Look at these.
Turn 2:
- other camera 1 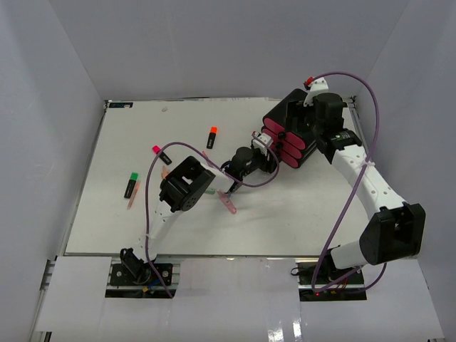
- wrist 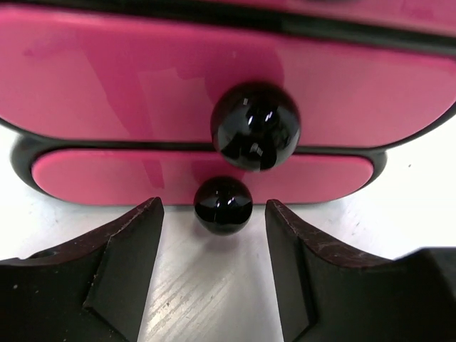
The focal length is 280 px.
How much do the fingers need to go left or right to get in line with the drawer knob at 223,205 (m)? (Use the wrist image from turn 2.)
0.006 metres right
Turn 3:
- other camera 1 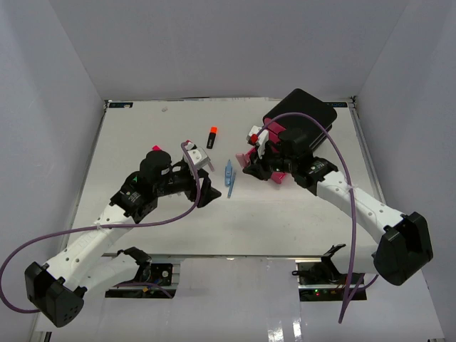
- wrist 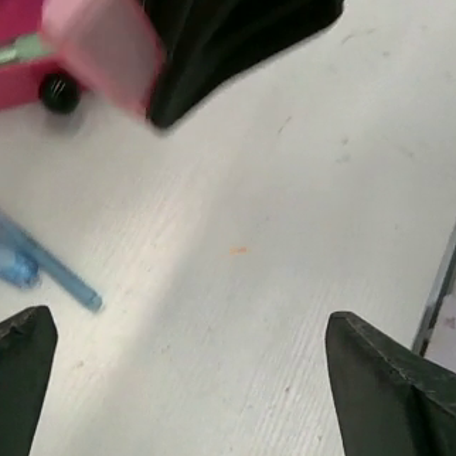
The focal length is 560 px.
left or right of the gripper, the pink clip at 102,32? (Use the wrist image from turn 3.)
left
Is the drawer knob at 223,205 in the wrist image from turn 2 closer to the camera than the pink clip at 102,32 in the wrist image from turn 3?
yes
